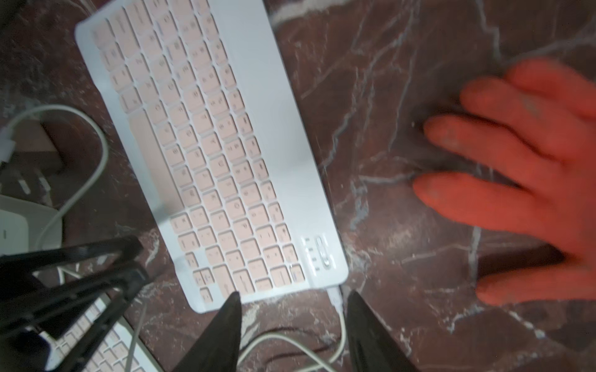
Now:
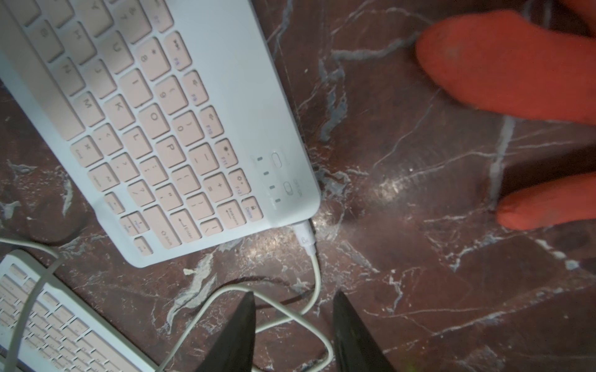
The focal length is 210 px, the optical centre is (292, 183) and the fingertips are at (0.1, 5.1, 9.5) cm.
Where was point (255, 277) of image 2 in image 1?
[292, 328]
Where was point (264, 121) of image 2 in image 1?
[312, 215]
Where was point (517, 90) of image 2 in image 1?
[476, 214]
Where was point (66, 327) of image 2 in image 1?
[119, 363]
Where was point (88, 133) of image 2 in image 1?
[186, 211]
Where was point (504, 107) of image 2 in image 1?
[470, 222]
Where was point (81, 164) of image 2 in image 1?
[175, 231]
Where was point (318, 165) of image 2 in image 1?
[347, 245]
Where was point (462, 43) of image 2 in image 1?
[439, 189]
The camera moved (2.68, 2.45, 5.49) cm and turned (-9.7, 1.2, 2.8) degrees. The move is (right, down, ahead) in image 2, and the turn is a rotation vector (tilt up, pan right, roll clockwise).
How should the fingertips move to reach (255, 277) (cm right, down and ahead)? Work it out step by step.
Same point in image 1: (292, 328)
Lens distortion: small
With the camera's turn undone = (292, 328) rotated by (9.7, -1.2, -2.8) degrees = (293, 281)
Disparity in x = 293 - 255 = 38 px
Pixels from centre = 293 - 292 = 1 px
Depth = (focal length * move right - pixels from centre * move ahead) / disparity = (210 * 2.68 - 1 * 5.49) / 38 = (562.8 - 5.49) / 38 = 557.31 / 38 = 14.7 cm
Right of the camera ~ -2.6 cm
Down from the camera ~ 6.2 cm
From the fingertips = (right, down, depth) - fingertips = (-2.6, 6.2, 14.7) - (0.1, 5.1, 9.5) = (-2.7, 1.1, 5.2) cm
Is that point where the fingertips would close? no
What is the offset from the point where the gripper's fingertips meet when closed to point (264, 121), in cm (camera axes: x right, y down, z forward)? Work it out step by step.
Same point in image 1: (312, 215)
Lens distortion: small, but non-square pixels can throw off triangulation
Depth ~ 10.7 cm
Right of the camera ~ -1.4 cm
Down from the camera ~ -2.9 cm
From the fingertips = (right, down, depth) - fingertips = (-1.4, -2.9, 10.7) - (0.1, 5.1, 9.5) = (-1.5, -8.0, 1.2) cm
Is that point where the fingertips would close? no
